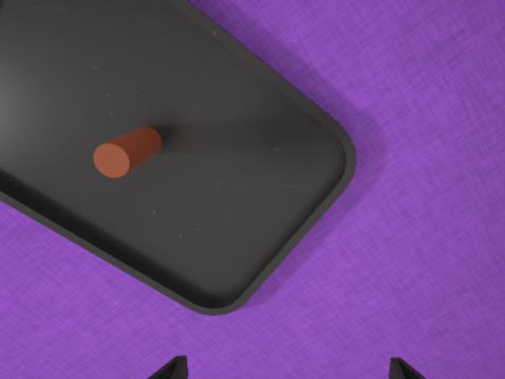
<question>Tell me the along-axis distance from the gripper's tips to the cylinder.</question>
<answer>Approx. 10.2cm</answer>
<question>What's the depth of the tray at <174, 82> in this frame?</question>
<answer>Approx. 23.3cm</answer>
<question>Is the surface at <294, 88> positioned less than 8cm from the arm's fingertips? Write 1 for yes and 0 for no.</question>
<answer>0</answer>
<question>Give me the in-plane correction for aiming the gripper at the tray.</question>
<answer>Left: 7.9cm; up: 8.8cm</answer>
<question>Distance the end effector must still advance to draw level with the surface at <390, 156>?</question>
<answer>Approx. 15.8cm</answer>
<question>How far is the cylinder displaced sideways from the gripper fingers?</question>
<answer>Left: 9.4cm</answer>
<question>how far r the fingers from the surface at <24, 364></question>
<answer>Approx. 34.1cm</answer>
